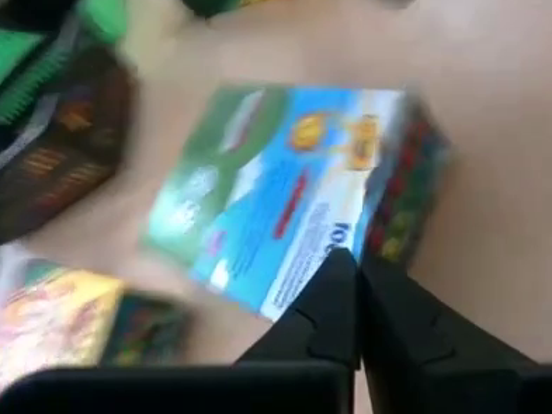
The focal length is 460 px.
[request] Can you tell how far the point at (438, 25) is from the camera? In inches, please.
[reply] 6.3 inches
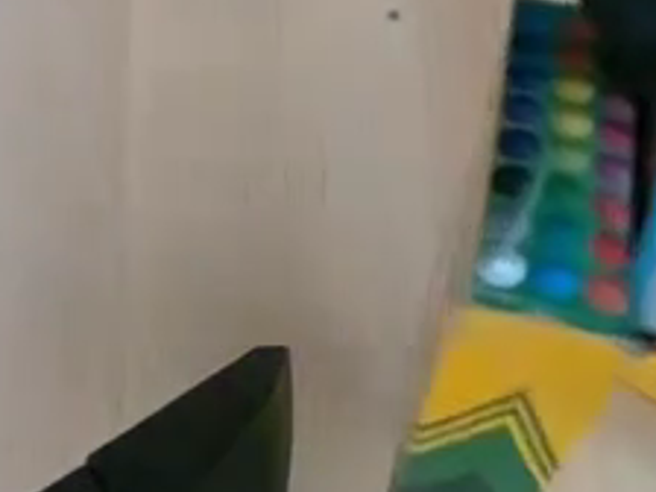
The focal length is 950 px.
[request] Can you tell how far the point at (16, 244) is from the camera? In inches, please.
[reply] 10.0 inches
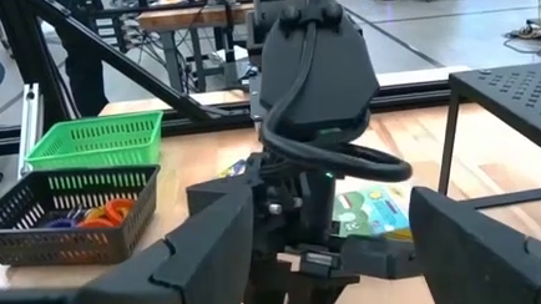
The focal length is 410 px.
[request] Can you tell how far the point at (395, 76) is from the camera? In inches, please.
[reply] 31.3 inches
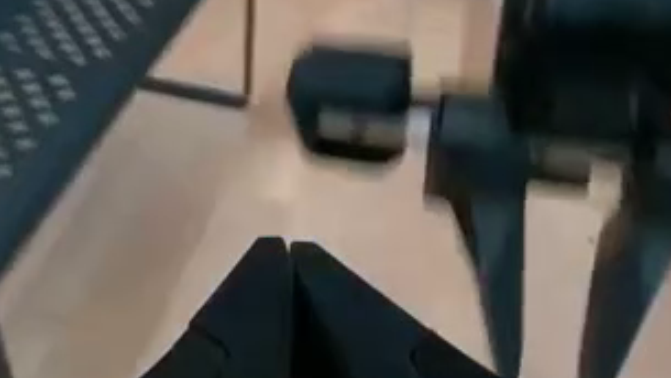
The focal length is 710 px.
[request] Can you tell how far the point at (207, 365) is from the camera? In inches, please.
[reply] 2.6 inches
